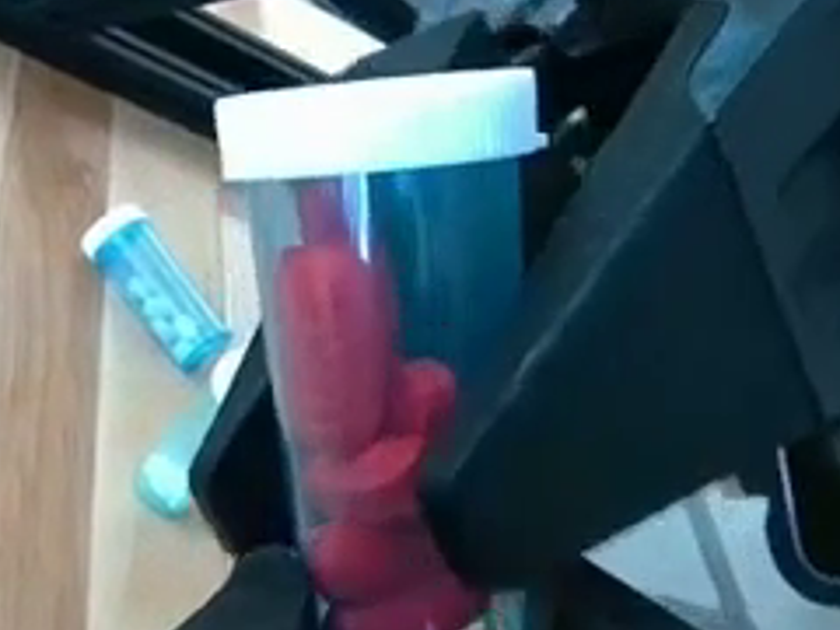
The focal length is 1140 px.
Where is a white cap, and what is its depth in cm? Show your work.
Position in the image: (379, 120)
Opposite edges: (218, 141), (532, 110)
Apparent size = √((532 - 218)² + (141 - 110)²) = 316 px
Actual size ≈ 2.7 cm
Distance from the camera = focal length · actual size / apparent size = 1140 · 2.7 / 316 = 9.7 cm
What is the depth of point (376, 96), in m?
0.093
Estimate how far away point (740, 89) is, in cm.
9.4
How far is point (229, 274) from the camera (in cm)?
47.2
